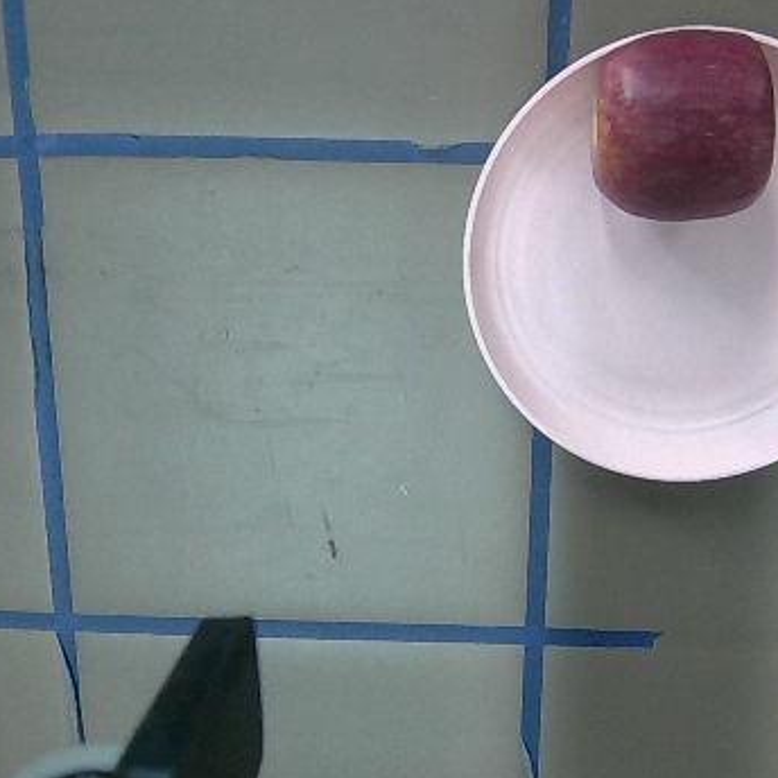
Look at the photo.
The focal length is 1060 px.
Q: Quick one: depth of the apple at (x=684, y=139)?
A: 39.2 centimetres
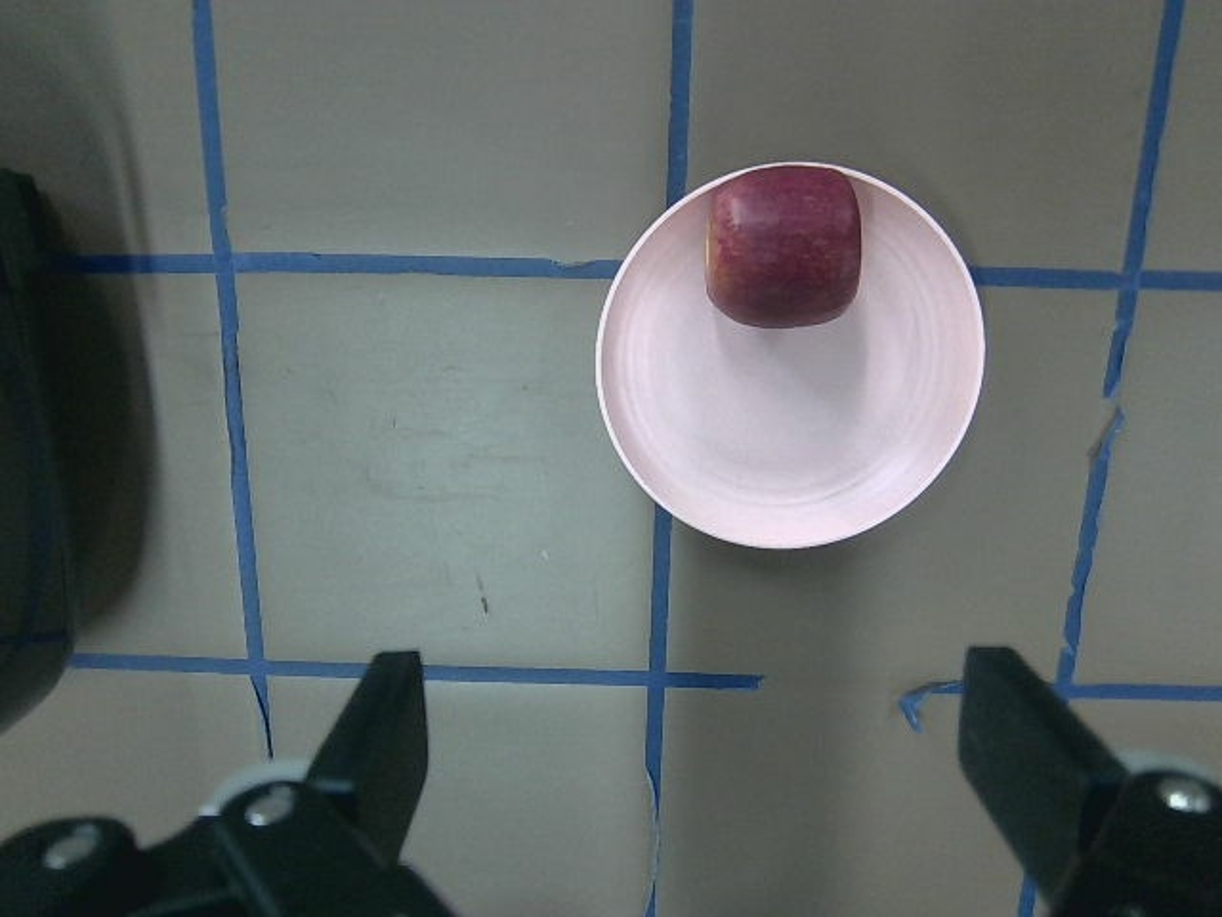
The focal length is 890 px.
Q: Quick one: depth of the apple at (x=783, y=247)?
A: 38.7 centimetres
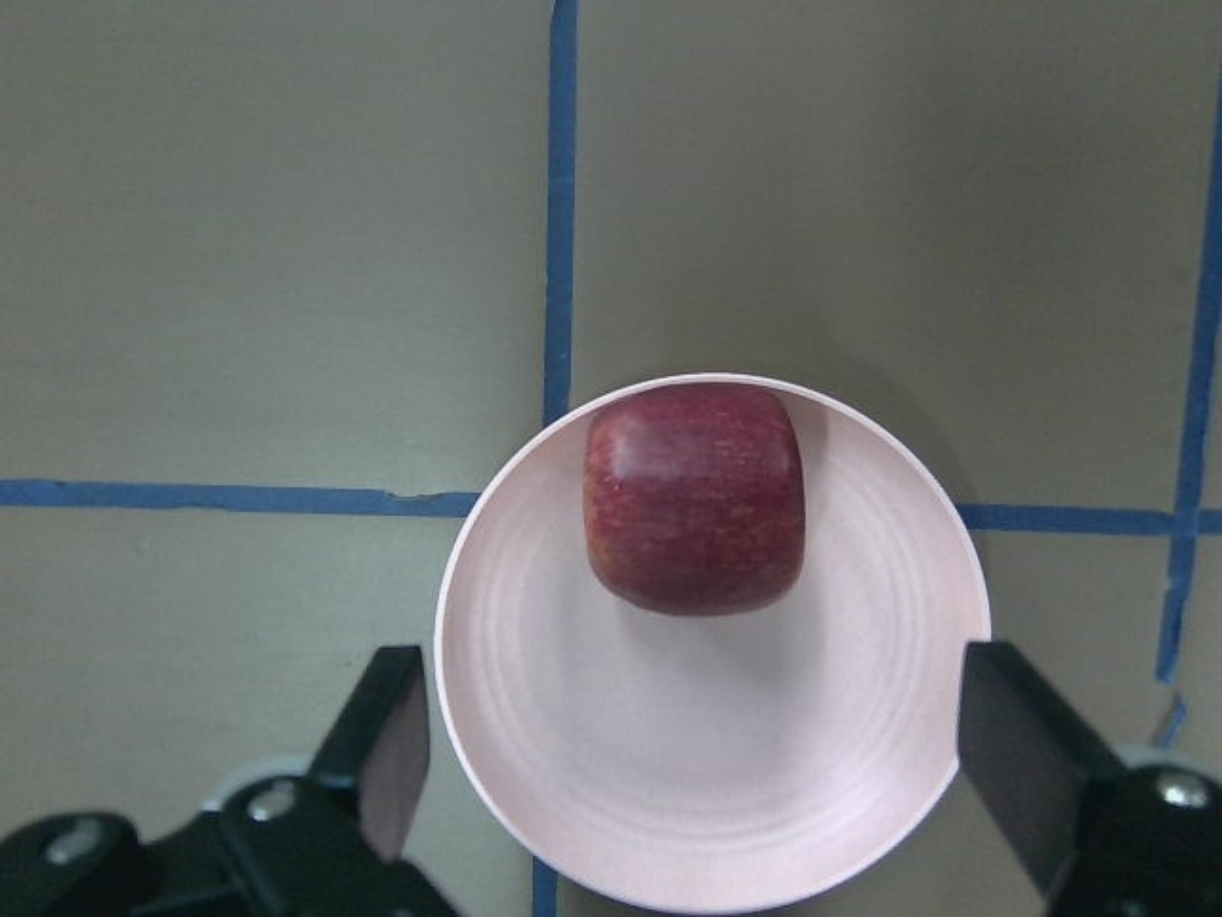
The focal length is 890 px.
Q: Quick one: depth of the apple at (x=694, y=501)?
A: 25.6 centimetres
